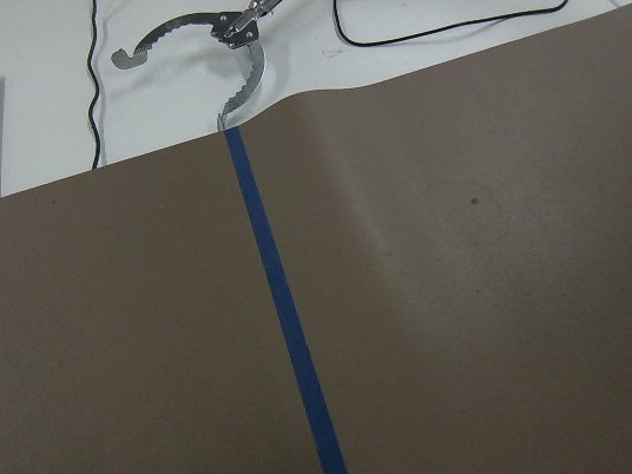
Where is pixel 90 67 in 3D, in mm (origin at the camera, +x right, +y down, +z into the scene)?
(-243, -182, 595)

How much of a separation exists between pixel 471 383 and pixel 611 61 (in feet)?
0.81

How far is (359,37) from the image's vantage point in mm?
571

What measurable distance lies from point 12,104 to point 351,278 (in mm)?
468

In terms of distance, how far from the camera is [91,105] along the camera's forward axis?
22.05 inches

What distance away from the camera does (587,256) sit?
0.932ft

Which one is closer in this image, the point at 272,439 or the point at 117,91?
the point at 272,439

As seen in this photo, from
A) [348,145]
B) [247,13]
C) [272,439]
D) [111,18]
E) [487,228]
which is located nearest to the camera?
[272,439]

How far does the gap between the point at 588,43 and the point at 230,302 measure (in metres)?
0.30

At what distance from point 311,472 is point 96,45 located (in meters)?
0.55

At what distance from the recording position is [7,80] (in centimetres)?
60.2

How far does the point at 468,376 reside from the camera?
0.26 meters

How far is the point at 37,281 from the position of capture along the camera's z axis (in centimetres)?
32.2

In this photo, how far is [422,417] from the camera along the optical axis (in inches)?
9.87

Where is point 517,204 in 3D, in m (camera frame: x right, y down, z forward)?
(0.114, -0.018, 0.308)

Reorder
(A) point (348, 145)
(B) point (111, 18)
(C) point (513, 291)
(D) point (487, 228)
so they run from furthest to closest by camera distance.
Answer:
(B) point (111, 18) > (A) point (348, 145) > (D) point (487, 228) > (C) point (513, 291)

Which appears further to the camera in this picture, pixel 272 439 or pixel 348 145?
pixel 348 145

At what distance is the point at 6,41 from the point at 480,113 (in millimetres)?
569

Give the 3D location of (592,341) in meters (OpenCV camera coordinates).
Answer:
(0.132, 0.050, 0.259)

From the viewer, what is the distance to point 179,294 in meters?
0.30

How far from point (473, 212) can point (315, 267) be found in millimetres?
95

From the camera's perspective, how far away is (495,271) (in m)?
0.29

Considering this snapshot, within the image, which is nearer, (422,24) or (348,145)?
(348,145)
